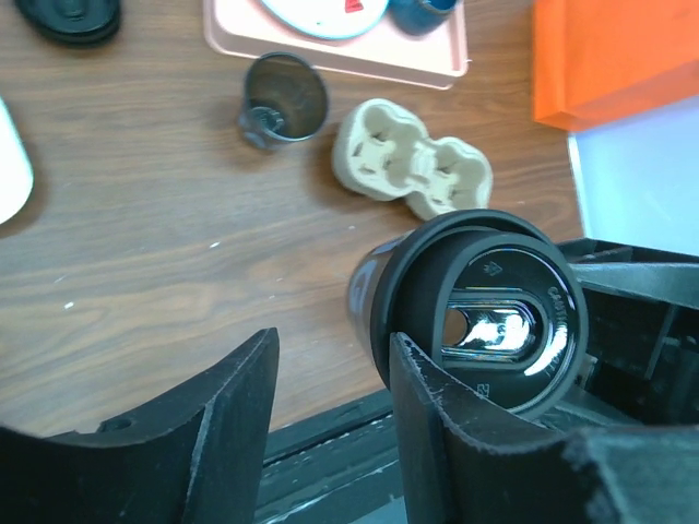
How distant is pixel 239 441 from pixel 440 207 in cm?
47.4

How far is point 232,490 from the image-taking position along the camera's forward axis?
8.7 centimetres

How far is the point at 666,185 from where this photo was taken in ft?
2.292

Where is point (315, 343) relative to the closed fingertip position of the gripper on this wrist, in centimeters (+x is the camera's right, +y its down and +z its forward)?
(-4.3, 7.2, 38.0)

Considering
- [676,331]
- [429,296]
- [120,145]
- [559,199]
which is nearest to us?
[429,296]

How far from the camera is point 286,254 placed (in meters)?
0.514

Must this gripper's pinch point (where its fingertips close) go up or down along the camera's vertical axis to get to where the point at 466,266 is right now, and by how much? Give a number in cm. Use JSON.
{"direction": "up", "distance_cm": 2.4}

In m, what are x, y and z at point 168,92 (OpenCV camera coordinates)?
(-0.204, -0.188, 0.458)

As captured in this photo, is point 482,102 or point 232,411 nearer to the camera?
point 232,411

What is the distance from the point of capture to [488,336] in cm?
16.1

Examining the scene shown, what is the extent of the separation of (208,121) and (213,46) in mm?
88

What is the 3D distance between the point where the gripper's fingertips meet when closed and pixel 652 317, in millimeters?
158

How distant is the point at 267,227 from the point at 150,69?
208 mm

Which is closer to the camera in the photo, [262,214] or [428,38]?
[262,214]

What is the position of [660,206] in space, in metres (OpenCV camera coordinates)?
(0.515, -0.100, 0.713)

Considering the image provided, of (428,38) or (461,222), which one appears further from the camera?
(428,38)

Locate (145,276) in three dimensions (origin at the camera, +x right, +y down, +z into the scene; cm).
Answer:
(-22.1, 1.2, 44.4)

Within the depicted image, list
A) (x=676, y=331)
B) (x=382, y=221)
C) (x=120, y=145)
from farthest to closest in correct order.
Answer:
(x=382, y=221) > (x=120, y=145) > (x=676, y=331)

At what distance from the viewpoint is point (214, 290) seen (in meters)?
0.475

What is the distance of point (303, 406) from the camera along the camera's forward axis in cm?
51.9

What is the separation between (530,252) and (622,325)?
9.9 centimetres

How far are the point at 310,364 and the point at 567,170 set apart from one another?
57.2cm

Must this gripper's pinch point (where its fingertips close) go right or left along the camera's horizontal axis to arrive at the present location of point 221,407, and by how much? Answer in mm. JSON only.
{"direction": "left", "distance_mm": 18}

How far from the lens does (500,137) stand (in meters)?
0.684

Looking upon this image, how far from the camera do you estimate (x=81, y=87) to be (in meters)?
0.421

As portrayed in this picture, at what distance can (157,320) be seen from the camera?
1.469 feet

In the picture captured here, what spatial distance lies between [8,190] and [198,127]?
0.187m
